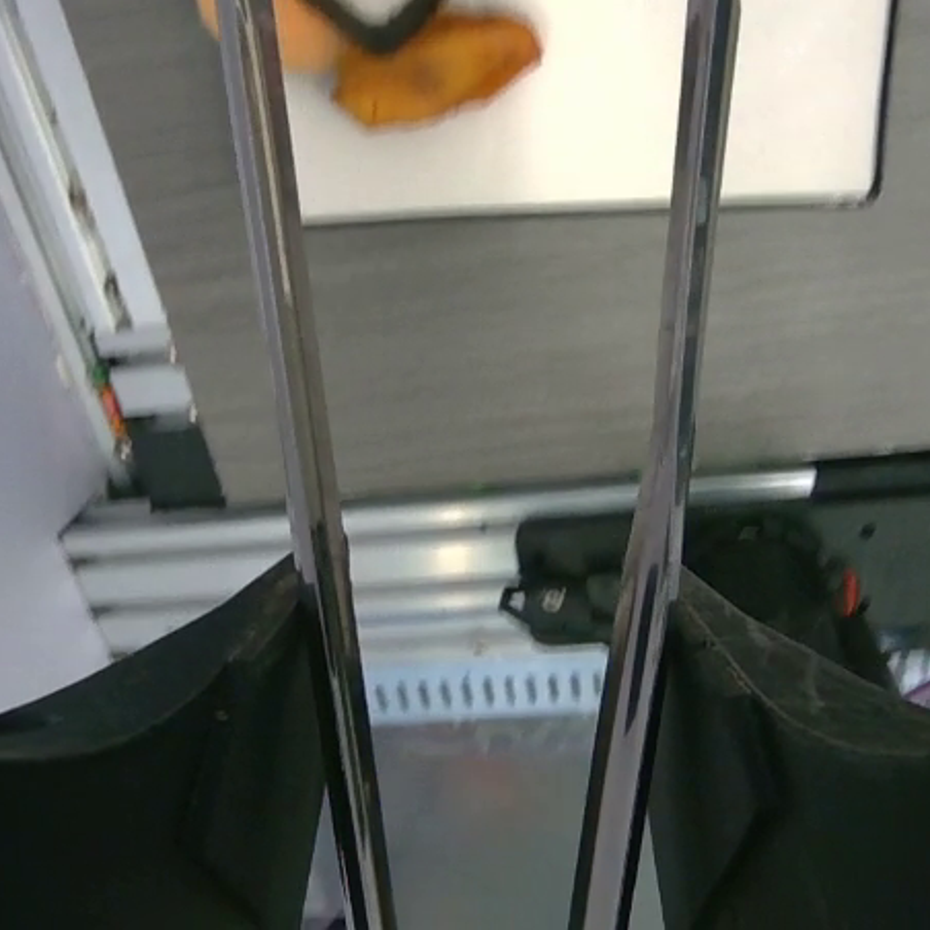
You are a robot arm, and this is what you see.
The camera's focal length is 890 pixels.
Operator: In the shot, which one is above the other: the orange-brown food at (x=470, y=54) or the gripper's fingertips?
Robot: the orange-brown food at (x=470, y=54)
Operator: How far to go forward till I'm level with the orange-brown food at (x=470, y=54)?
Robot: approx. 19.1 cm
